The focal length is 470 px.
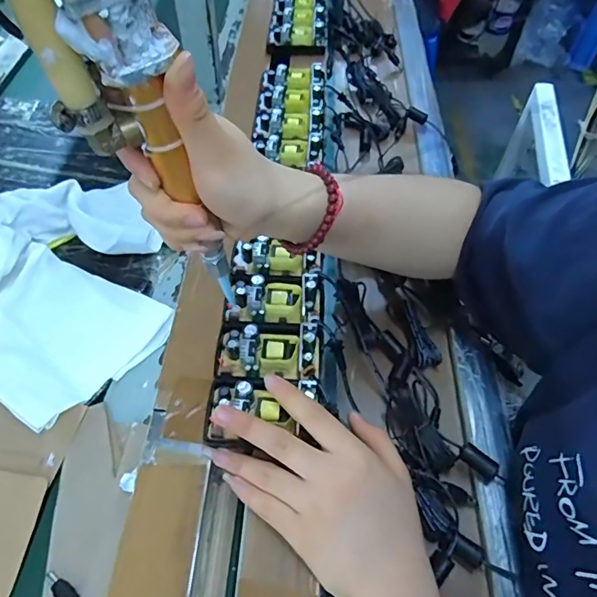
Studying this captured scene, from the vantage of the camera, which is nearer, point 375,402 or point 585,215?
point 585,215

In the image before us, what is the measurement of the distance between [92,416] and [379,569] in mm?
249

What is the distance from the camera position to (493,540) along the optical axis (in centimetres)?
33.2

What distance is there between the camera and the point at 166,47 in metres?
0.203

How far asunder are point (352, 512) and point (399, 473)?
1.93 inches

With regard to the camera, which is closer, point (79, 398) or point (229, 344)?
point (229, 344)

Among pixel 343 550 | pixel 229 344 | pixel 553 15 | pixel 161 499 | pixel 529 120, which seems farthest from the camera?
pixel 553 15

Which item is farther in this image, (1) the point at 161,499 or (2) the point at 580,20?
(2) the point at 580,20

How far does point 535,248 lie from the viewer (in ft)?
1.023

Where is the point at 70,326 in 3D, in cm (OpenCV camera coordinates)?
(-20.8, 2.6, 42.1)

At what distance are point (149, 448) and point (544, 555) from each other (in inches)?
10.19

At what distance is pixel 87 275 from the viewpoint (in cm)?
45.5

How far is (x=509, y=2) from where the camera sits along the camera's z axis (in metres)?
1.839

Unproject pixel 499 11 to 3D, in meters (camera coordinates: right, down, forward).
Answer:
(0.771, -1.108, 1.866)

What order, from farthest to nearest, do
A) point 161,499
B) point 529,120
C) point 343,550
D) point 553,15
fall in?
1. point 553,15
2. point 529,120
3. point 161,499
4. point 343,550

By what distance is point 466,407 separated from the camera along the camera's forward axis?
1.296ft

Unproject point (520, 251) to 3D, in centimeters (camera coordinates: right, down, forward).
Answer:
(14.7, -3.1, 32.2)

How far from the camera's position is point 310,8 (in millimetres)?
696

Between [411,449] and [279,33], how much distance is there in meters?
0.574

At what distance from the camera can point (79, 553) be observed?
32.3 centimetres

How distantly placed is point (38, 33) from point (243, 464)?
26.1 centimetres

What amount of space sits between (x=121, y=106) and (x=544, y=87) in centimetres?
71.0

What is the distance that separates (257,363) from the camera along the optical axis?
34.9 cm
